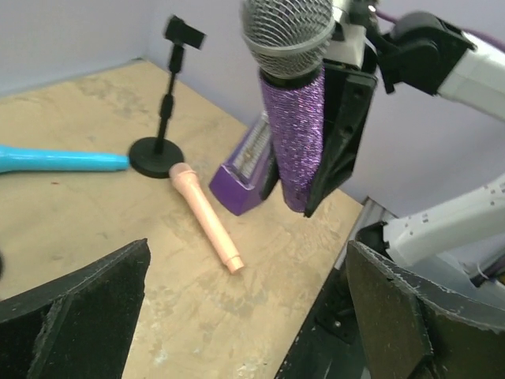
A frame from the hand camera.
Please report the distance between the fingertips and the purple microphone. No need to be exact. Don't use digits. Eleven centimetres
